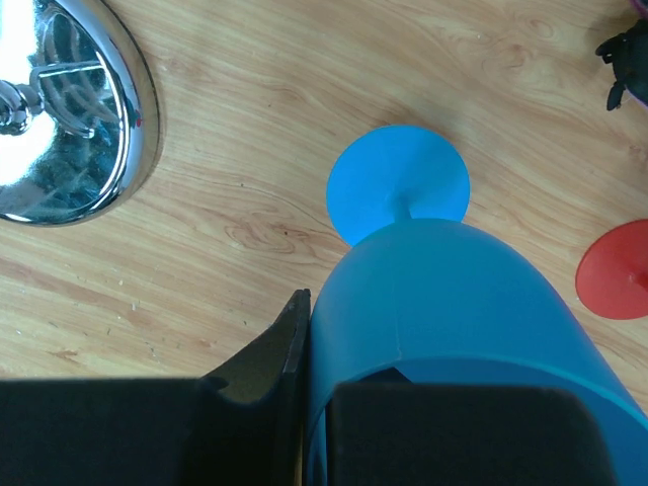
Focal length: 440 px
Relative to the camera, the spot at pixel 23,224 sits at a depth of 266 mm.
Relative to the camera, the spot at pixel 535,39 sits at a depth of 218 mm.
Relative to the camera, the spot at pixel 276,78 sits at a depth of 236 mm.
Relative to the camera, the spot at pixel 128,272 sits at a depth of 301 mm.
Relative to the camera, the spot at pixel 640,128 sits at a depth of 234 mm.
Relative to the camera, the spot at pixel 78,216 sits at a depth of 263 mm.
